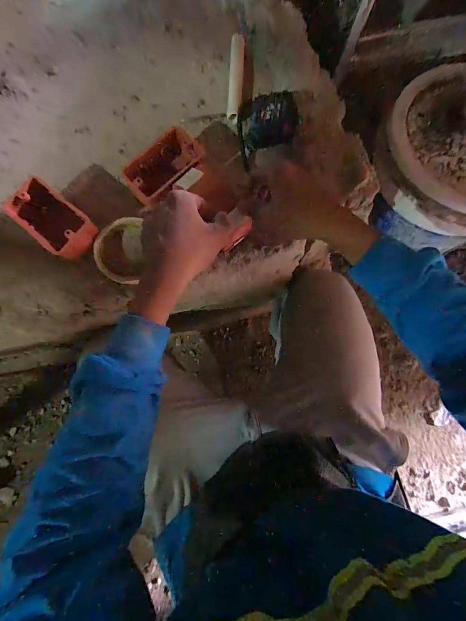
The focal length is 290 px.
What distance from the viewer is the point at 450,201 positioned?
1.537 feet

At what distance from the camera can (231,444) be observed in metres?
0.432

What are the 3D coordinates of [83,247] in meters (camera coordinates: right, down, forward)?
(-0.190, -0.080, 0.369)

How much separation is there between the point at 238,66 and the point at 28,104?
318 millimetres

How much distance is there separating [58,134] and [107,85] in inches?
4.11

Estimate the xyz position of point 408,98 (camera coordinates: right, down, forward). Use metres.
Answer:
(0.301, -0.362, 0.496)

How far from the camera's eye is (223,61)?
17.24 inches

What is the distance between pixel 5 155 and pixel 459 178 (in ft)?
2.328

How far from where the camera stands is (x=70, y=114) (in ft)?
1.399

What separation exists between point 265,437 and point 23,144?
0.557 metres

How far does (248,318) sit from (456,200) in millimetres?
386

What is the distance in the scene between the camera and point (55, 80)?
43.5 cm

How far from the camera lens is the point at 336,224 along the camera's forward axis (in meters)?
0.407

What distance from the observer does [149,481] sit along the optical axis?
1.300 ft

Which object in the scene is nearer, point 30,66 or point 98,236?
point 98,236

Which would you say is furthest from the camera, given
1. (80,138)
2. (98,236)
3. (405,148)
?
(405,148)

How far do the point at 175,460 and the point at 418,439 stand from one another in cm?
62.2

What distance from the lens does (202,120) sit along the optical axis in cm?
43.7

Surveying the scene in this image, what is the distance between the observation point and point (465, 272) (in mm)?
787

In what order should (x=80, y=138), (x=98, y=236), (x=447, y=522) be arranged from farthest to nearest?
(x=447, y=522), (x=80, y=138), (x=98, y=236)

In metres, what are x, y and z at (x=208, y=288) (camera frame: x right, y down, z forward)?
(-0.039, -0.033, 0.456)

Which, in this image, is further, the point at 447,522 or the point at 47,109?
the point at 447,522

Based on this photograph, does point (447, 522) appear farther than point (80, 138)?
Yes
